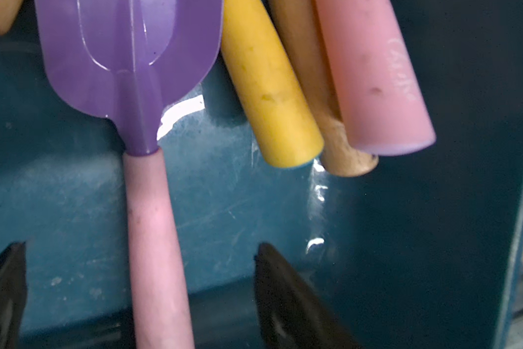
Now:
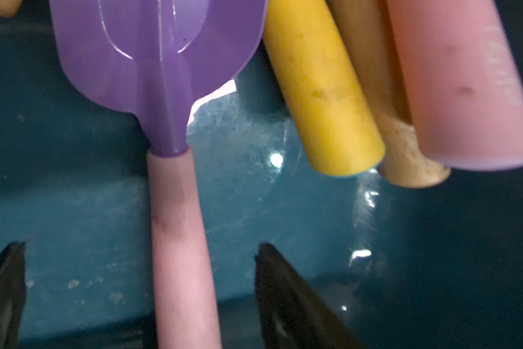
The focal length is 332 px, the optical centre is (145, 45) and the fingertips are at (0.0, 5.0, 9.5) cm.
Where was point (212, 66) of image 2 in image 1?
[178, 75]
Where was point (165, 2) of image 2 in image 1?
[137, 21]
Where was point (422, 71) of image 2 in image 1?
[345, 76]
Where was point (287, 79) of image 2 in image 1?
[241, 86]
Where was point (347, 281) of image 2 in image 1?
[305, 268]
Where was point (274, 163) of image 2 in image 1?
[236, 163]
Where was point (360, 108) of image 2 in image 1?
[301, 108]
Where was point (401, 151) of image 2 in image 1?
[337, 145]
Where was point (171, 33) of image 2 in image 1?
[142, 48]
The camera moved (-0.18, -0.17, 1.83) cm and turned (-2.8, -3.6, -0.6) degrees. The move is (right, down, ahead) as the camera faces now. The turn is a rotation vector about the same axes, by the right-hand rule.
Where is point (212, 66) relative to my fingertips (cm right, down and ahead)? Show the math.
Same point in image 1: (178, 75)
Lens distortion: small
Corrected for the turn = (178, 75) rotated by (2.8, 3.6, 0.6) degrees = (199, 59)
Shift in x = 199 - 212 = -13 px
Pixels from centre = 199 - 145 = 54 px
Depth = (focal length · move right - pixels from centre · move ahead) / shift = (332 · (-0.18) - 54 · 1.83) / (-13) = (-59.76 - 98.82) / (-13) = -158.58 / (-13) = 12.2 cm
Right of the camera = (x - centre x) · depth / focal length = (212 - 145) · 12.2 / 332 = 2.5 cm
Down from the camera = (y - centre y) · depth / focal length = (66 - 45) · 12.2 / 332 = 0.8 cm
Offset = (right, down, depth) - fingertips = (2.5, 0.8, 12.2) - (0.0, 5.0, 9.5) = (2.5, -4.2, 2.7) cm
Between the fingers? no
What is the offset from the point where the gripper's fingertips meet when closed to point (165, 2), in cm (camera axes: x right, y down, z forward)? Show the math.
Same point in image 1: (137, 21)
Lens distortion: small
Corrected for the turn = (137, 21) rotated by (2.8, 3.6, 0.6) degrees = (158, 5)
Shift in x = 158 - 165 = -7 px, too small to triangulate
Estimated depth ≈ 10.1 cm
Right of the camera = (x - centre x) · depth / focal length = (165 - 145) · 10.1 / 332 = 0.6 cm
Down from the camera = (y - centre y) · depth / focal length = (2 - 45) · 10.1 / 332 = -1.3 cm
Offset = (right, down, depth) - fingertips = (0.6, -1.3, 10.1) - (0.0, 5.0, 9.5) = (0.6, -6.3, 0.6) cm
Between the fingers? no
